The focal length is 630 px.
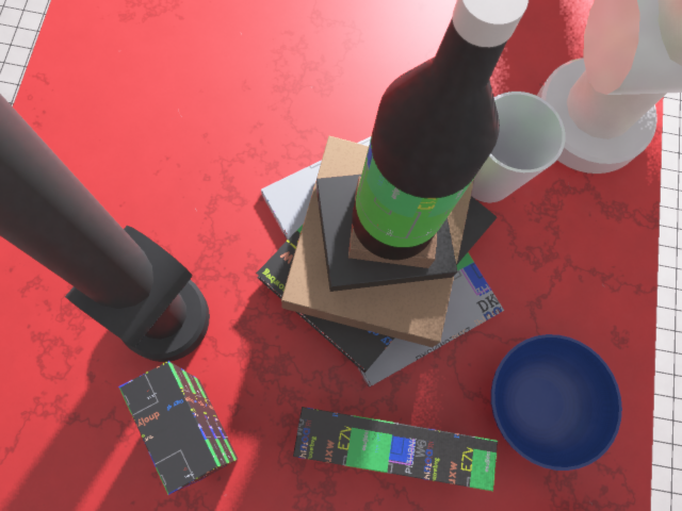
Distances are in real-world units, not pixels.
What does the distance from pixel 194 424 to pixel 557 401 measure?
38.0 cm

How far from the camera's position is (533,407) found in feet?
2.13

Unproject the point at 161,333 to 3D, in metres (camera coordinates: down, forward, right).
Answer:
(0.073, 0.592, -0.167)

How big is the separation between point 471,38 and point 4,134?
0.21 metres

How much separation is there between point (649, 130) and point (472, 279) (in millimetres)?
268

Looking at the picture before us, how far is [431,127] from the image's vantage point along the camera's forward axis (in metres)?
0.35

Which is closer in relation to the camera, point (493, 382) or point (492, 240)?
point (493, 382)

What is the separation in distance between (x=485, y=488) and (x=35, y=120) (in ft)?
1.97

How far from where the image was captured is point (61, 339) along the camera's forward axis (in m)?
0.64

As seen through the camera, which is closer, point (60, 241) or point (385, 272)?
point (60, 241)

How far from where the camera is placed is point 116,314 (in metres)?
0.48

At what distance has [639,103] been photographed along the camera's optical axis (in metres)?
0.63

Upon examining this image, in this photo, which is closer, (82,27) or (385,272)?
(385,272)

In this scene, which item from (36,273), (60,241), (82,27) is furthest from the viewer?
(82,27)

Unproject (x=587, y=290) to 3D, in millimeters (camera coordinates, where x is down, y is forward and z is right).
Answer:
(38, 694, 270)

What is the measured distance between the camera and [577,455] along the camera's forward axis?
0.61m

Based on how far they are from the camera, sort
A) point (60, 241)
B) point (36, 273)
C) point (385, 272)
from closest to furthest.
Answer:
1. point (60, 241)
2. point (385, 272)
3. point (36, 273)

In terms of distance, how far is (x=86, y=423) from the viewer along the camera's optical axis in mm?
621

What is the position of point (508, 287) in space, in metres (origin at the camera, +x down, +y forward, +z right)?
(0.035, 0.688, 0.182)

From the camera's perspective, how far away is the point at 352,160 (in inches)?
25.20

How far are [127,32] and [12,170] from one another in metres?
0.52

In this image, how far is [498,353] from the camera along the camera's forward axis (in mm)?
668

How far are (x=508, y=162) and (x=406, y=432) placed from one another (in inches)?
13.33
